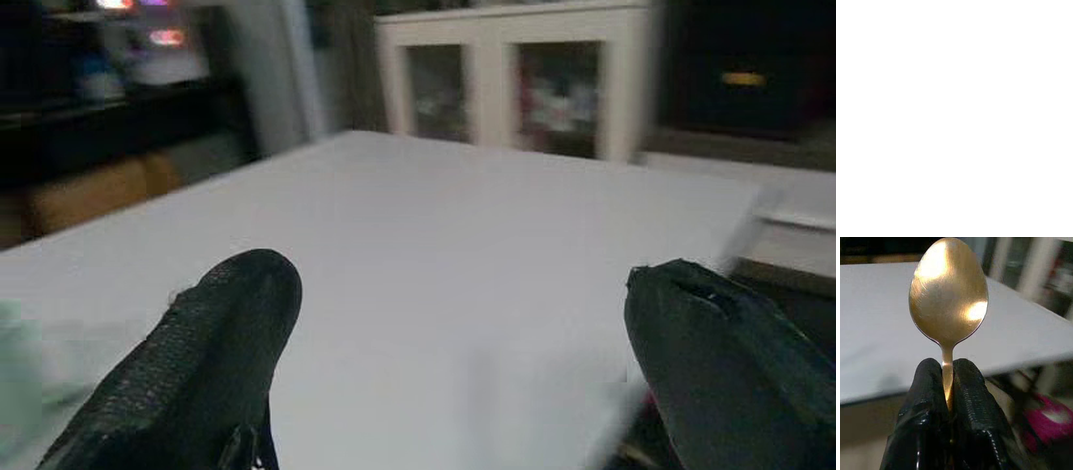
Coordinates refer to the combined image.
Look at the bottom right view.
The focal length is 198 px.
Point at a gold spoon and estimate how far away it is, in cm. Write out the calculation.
Location: (948, 300)
Edge pixels: (909, 309), (974, 332)
Apparent size = √((974 - 909)² + (332 - 309)²) = 69 px
True size ≈ 4.0 cm
Distance from the camera = focal length · true size / apparent size = 198 · 4.0 / 69 = 11.5 cm
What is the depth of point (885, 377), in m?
0.287
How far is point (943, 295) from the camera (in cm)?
11.1
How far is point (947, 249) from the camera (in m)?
0.111
